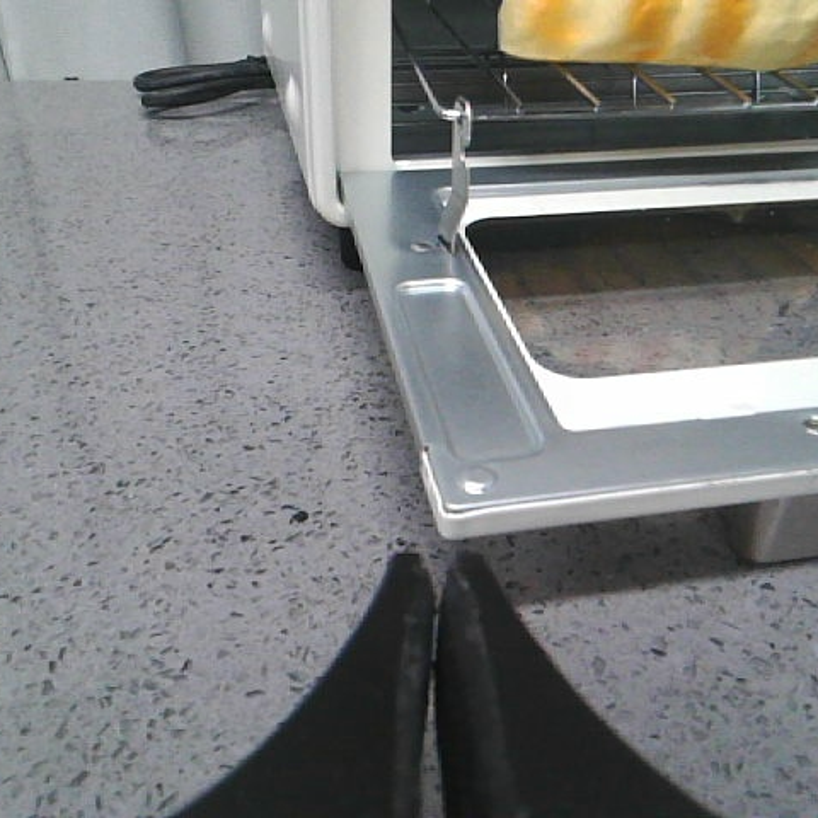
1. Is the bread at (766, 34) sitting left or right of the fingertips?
right
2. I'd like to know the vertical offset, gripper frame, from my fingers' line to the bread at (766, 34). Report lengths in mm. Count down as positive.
-78
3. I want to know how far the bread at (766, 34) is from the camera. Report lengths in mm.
252
